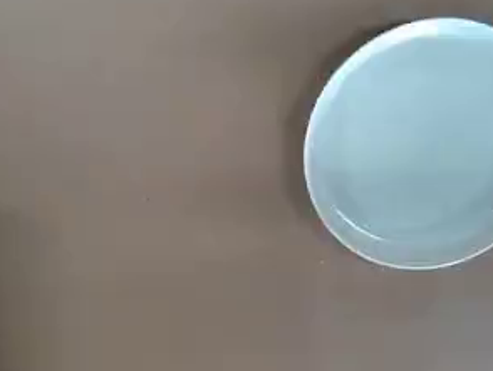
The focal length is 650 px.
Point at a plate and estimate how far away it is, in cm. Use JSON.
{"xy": [433, 128], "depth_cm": 47.9}
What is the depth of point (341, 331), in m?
0.550
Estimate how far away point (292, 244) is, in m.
0.518
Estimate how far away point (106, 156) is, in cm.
48.9
